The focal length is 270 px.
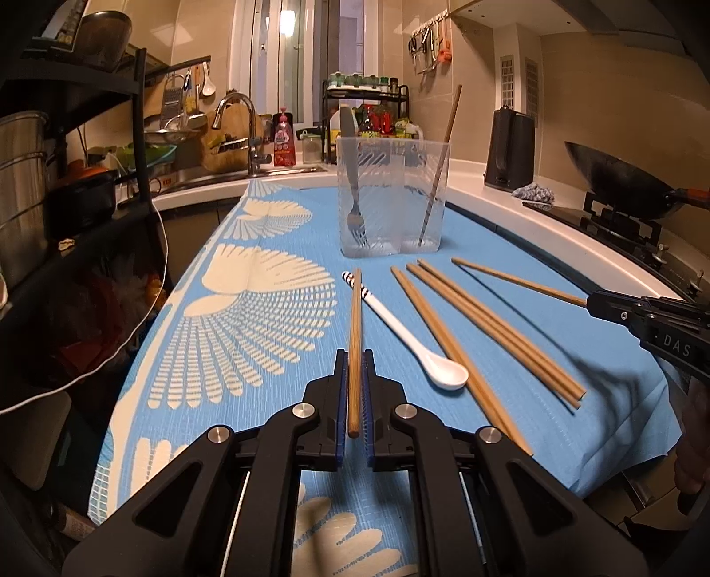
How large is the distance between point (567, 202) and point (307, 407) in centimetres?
91.2

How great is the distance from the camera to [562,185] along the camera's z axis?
732 mm

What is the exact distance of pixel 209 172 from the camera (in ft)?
3.507

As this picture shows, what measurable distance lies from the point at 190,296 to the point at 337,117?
1.066 meters

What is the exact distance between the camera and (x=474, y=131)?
85.4cm

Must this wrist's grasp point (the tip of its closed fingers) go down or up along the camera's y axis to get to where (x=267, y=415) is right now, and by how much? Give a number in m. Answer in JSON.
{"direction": "down", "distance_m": 0.042}

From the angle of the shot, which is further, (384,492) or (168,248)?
(168,248)

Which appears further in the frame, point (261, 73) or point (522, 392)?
point (261, 73)

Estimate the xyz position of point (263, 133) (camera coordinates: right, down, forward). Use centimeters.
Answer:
(-41.7, -70.3, 104.2)

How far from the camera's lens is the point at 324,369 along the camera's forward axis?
7.22 inches

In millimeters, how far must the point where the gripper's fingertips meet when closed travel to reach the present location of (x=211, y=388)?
104

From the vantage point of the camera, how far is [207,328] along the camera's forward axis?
205 mm

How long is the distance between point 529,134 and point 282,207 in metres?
0.681

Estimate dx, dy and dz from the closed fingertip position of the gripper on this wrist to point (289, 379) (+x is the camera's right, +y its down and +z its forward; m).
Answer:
(-0.044, 0.026, 0.042)

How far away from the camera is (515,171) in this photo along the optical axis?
23.51 inches

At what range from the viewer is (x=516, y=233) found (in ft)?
1.330

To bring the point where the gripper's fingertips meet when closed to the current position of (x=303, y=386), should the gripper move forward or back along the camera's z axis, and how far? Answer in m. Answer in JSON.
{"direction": "forward", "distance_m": 0.037}

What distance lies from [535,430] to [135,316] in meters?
0.920

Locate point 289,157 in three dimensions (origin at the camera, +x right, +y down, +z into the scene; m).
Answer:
(-0.297, -0.588, 1.097)

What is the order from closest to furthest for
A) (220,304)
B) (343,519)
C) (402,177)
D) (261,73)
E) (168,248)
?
(343,519)
(220,304)
(402,177)
(168,248)
(261,73)

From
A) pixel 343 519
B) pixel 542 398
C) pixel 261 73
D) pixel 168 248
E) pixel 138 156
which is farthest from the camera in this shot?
pixel 261 73

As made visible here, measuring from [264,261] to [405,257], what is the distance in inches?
7.10

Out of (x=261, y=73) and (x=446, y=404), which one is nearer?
(x=446, y=404)

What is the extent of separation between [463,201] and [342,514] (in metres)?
0.591

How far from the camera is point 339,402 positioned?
8.3 cm

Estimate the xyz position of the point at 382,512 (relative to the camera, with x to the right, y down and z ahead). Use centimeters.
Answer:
(1.3, 10.4, 9.5)

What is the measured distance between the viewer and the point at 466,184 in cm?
66.1
